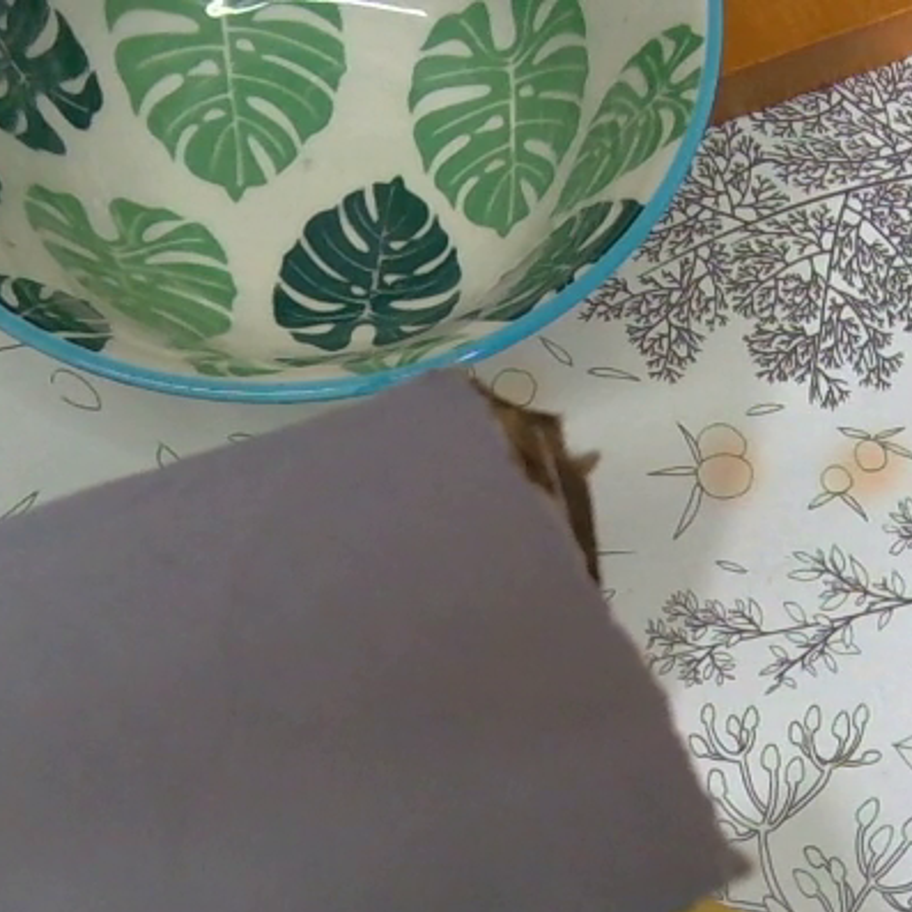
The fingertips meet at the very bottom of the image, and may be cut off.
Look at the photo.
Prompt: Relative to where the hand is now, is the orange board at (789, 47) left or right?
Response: My answer: right.

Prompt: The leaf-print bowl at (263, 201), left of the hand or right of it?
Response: The answer is left.

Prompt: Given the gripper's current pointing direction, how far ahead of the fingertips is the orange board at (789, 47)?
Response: Around 12.6 cm forward.

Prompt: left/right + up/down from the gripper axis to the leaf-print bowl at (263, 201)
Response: Shift 4.2 cm left and 6.1 cm up.

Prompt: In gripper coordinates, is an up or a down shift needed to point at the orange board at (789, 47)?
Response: Shift up.

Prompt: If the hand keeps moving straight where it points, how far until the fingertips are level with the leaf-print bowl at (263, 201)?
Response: The leaf-print bowl at (263, 201): 10.6 cm.

